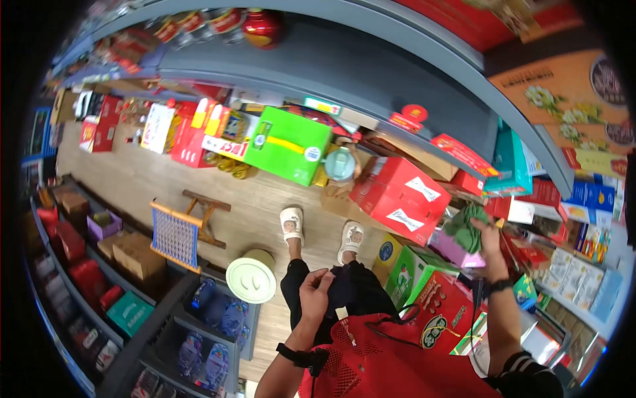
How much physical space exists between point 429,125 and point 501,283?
1.449ft

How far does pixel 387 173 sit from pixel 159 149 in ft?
2.995

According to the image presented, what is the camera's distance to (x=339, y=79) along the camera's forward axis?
43.5cm

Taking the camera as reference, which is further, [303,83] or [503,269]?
[303,83]

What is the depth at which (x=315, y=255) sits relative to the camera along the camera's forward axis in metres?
1.086

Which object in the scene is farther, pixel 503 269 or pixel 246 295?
pixel 246 295

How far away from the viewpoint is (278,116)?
0.516 meters

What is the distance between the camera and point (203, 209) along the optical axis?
95.3 centimetres

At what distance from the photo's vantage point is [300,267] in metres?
0.856

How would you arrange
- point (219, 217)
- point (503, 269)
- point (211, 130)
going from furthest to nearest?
point (219, 217), point (211, 130), point (503, 269)

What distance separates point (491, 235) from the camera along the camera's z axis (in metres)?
0.357

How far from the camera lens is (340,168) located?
0.584m

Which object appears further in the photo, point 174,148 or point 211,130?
point 174,148

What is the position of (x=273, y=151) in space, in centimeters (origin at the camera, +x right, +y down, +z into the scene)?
(-15.7, -13.5, 52.9)

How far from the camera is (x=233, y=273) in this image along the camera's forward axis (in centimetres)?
83.5

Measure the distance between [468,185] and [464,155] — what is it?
145mm

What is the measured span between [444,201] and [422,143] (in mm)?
181

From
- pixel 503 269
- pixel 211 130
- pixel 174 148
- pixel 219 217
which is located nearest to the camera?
pixel 503 269

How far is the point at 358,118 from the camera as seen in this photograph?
49.7 cm

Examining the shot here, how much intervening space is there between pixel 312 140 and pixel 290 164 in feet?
0.282

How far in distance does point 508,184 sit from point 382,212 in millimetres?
502

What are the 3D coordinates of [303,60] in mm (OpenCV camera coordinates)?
(-69, -343, 415)

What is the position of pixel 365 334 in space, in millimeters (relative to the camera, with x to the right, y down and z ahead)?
(72, 283, 364)
